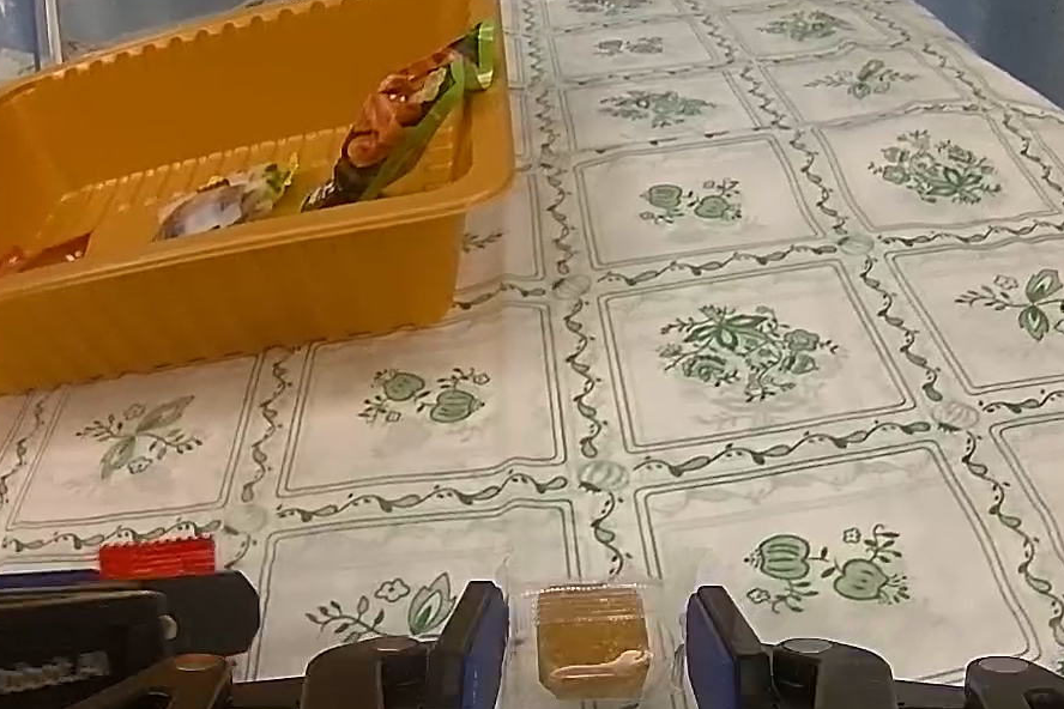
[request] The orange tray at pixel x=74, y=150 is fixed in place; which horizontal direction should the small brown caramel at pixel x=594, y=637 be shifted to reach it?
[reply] Left.
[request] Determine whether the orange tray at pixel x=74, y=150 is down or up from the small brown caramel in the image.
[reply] Up.
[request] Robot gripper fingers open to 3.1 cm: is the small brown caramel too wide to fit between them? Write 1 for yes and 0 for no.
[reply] 0
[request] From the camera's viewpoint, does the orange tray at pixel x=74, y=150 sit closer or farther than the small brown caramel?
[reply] Farther.
